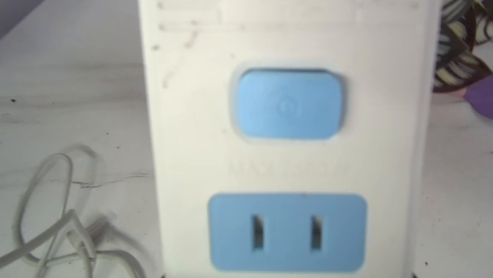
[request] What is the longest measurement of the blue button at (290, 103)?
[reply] Around 21 millimeters long.
